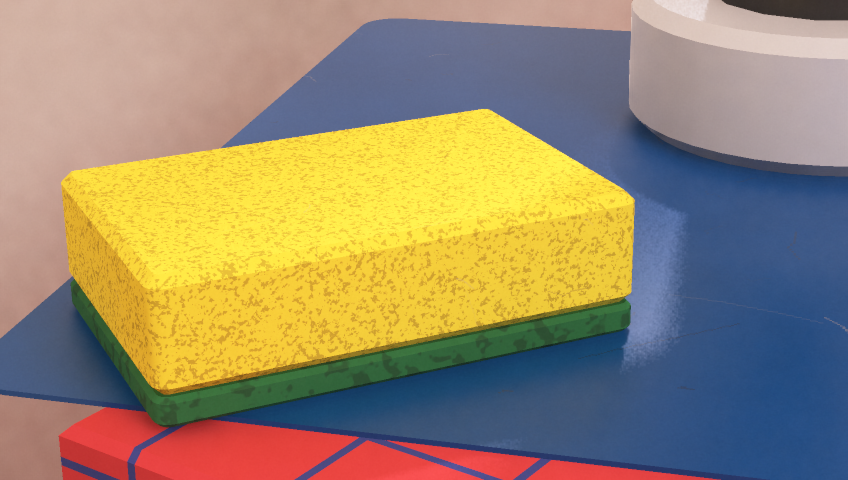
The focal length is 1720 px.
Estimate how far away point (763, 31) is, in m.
0.42
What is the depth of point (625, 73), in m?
0.51
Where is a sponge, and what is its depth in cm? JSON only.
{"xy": [342, 260], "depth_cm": 30.9}
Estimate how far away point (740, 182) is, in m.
0.42
